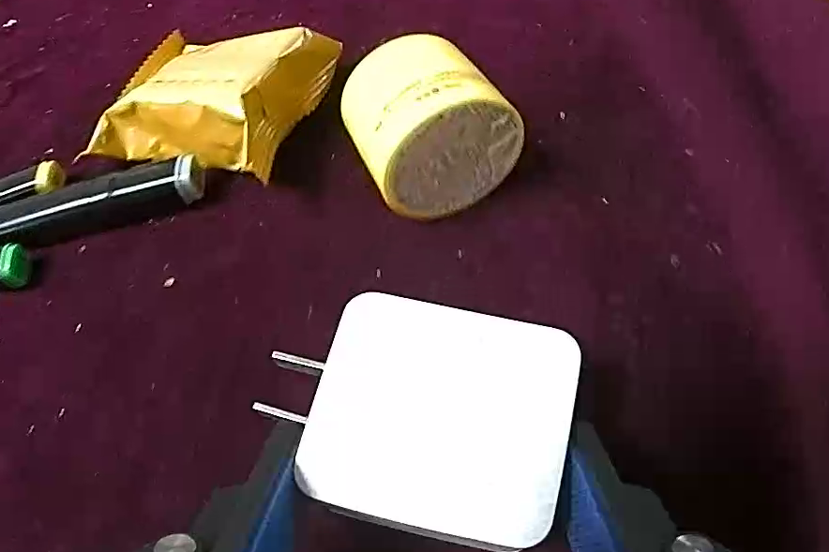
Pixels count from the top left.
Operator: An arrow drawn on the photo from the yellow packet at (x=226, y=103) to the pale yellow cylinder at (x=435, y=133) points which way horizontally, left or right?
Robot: right
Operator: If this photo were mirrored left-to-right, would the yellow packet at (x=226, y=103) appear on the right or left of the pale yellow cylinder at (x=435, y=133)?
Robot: right
